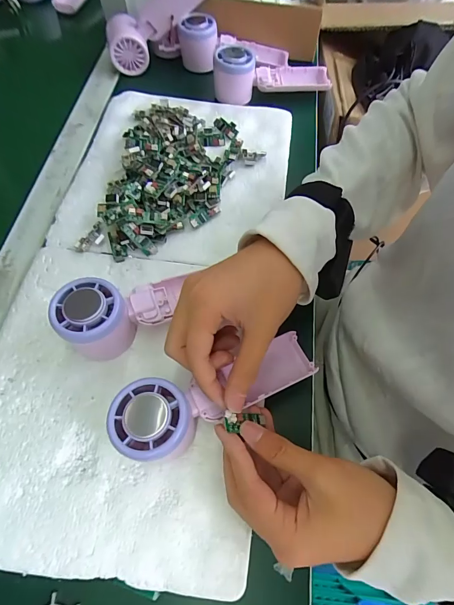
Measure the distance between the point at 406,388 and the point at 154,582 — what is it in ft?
0.791

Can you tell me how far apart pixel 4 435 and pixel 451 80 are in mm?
453

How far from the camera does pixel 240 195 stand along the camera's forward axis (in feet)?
1.367

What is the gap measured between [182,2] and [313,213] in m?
0.436

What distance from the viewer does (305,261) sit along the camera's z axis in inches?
10.05

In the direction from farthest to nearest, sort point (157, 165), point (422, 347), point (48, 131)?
point (48, 131) → point (157, 165) → point (422, 347)

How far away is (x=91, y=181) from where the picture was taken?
0.421m

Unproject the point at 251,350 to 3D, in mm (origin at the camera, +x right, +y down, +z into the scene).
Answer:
(19, 36, 253)

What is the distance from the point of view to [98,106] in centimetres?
51.7

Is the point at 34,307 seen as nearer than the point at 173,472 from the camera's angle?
No

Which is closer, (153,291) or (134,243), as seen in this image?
(153,291)

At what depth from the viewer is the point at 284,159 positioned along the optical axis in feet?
1.452

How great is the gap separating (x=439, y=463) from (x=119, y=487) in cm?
24.9

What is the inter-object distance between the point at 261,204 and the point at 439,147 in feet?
0.612

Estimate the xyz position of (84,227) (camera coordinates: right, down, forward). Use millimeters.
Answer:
(-153, -81, 393)

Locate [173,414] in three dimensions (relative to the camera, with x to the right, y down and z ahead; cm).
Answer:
(-3.7, 7.9, 24.6)

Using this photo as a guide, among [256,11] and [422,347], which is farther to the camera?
[256,11]

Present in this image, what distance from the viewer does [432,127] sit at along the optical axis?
0.928 ft

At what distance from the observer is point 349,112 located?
0.503 m

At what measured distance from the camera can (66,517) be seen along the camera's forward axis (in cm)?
26.2

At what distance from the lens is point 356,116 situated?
507 mm

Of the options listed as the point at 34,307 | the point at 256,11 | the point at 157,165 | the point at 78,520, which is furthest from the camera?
the point at 256,11
